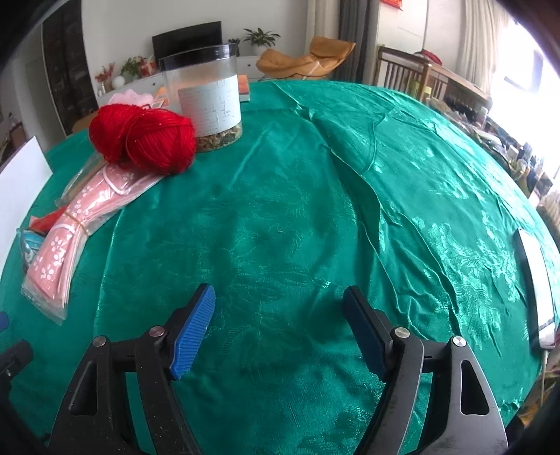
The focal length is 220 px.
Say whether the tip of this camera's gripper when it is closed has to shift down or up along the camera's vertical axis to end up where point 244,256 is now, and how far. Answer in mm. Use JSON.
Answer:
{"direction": "up", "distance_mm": 21}

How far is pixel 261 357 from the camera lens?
0.314 ft

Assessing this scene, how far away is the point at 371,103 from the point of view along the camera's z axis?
1.161ft

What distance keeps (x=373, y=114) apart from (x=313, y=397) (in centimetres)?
39.4

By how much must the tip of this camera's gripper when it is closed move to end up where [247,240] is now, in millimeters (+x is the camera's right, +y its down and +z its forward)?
(-21, -31, 13)

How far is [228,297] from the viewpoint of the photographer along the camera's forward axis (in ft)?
0.38

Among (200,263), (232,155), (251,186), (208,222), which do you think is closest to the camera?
(200,263)

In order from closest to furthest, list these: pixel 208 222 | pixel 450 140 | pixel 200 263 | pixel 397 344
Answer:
pixel 397 344, pixel 200 263, pixel 208 222, pixel 450 140

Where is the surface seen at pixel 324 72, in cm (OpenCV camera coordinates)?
(40.7, -137.4, 146.4)

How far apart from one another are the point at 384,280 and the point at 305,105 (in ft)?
1.01

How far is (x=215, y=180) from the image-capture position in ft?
0.60

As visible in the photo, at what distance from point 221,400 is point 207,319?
0.144ft

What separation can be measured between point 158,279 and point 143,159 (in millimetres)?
103

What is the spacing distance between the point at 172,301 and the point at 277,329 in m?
0.06

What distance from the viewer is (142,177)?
17.3 centimetres

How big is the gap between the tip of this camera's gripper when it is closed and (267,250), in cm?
2.7

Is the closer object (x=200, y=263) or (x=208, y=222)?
(x=200, y=263)

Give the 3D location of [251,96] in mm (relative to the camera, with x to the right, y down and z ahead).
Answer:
(-48, -255, 347)

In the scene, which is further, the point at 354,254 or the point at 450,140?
the point at 450,140

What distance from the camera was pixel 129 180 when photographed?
0.552 feet

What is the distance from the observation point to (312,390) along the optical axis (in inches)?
3.29

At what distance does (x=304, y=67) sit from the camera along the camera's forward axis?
1.34 metres

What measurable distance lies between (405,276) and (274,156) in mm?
160

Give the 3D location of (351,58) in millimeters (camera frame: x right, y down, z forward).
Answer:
(810, -1890, 1695)

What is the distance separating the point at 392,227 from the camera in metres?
0.15

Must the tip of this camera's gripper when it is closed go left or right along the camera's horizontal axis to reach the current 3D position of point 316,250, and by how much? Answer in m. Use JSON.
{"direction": "right", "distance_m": 0.024}

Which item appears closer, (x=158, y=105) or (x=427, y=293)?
(x=427, y=293)
